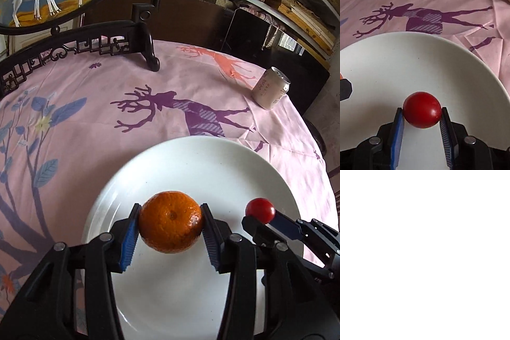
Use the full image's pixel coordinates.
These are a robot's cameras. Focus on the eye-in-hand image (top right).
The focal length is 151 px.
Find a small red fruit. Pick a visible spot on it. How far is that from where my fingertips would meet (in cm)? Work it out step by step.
Where the fingertips would meet: pixel (424, 115), depth ~ 12.9 cm
Small red fruit: pixel (421, 110), depth ~ 10.9 cm
Ahead = object depth - fingertip depth = 10.9 - 12.9 = -2.0 cm
Right of the fingertips ~ -0.2 cm
Down from the fingertips ~ -1.0 cm
Straight-line distance = sqrt(ahead**2 + right**2 + down**2) = sqrt((-2.0)**2 + (-0.2)**2 + (-1.0)**2) = 2.2 cm
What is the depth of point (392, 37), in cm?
17.8
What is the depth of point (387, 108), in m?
0.159
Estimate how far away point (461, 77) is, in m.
0.149
